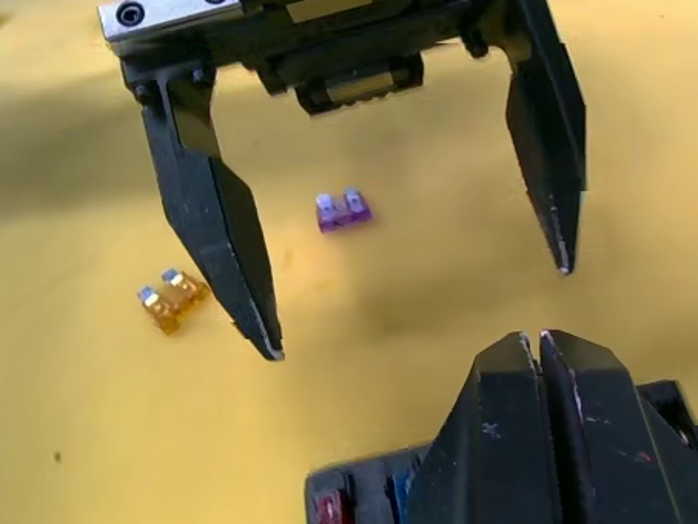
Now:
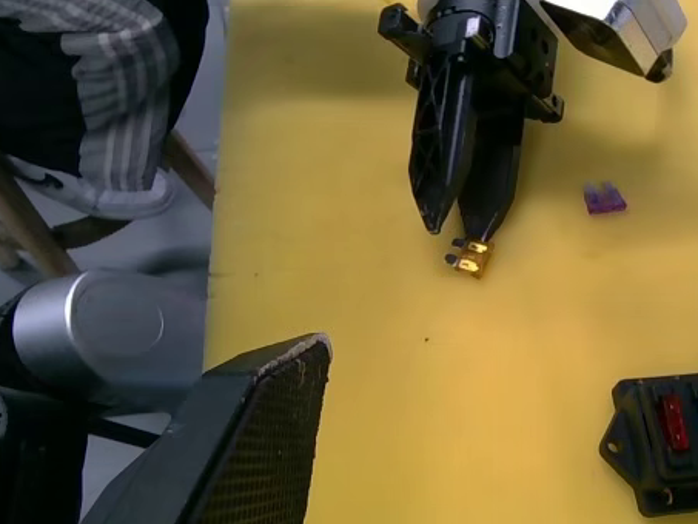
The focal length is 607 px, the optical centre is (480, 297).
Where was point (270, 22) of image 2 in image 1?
out of view
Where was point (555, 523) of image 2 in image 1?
out of view
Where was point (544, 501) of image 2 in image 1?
out of view
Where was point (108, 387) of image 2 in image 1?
out of view
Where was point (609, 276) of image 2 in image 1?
[337, 315]
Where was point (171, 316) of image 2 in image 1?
out of view
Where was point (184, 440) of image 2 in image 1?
on the gripper
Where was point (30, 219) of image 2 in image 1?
out of view
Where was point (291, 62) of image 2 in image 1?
out of view
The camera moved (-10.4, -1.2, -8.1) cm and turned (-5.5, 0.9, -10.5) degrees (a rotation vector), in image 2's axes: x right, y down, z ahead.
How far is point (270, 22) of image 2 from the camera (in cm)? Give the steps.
In image 1: out of view, so can't triangulate
Depth ≈ 33.6 cm
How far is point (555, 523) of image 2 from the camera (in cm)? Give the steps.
In image 1: out of view, so can't triangulate
Depth ≈ 21.5 cm
